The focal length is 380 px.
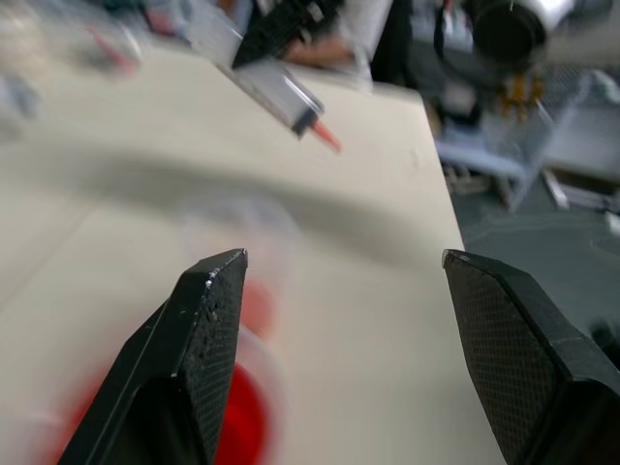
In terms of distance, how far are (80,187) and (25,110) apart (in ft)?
0.429

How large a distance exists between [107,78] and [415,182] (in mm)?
518

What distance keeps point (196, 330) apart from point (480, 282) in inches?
2.34

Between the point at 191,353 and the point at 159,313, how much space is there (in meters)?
0.012

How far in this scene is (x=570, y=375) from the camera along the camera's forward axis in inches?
2.22

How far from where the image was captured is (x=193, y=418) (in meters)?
0.062

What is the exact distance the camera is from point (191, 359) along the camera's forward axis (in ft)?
0.201

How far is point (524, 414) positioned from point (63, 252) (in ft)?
1.227

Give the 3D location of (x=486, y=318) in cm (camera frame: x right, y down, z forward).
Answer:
(3.7, 1.8, 7.9)

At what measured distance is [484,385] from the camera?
0.260 ft

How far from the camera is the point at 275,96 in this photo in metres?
0.313

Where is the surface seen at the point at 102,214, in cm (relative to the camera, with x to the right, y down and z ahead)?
(-20.7, -1.8, 38.2)

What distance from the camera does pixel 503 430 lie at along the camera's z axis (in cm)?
7.2

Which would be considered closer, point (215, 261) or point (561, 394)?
point (561, 394)

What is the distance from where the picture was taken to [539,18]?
0.873 ft

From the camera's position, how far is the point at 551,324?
0.211 ft

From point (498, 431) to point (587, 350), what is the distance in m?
0.025

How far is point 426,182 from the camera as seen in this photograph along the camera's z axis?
1.810 ft

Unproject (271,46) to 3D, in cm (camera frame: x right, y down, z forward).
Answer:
(-2.9, -14.4, 29.4)

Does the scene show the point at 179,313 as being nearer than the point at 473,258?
Yes
